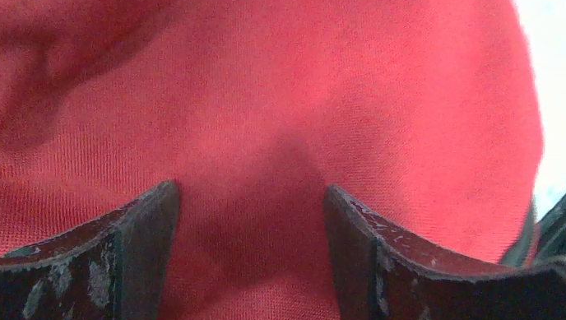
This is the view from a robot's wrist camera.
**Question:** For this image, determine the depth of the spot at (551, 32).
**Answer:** ~33.7 cm.

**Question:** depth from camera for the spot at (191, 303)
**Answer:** ~14.6 cm.

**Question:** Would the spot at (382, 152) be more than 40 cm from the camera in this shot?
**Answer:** No.

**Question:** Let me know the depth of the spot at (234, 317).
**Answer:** ~15.4 cm.

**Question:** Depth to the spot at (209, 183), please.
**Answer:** ~15.2 cm.

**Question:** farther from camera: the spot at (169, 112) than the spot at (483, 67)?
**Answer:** No.

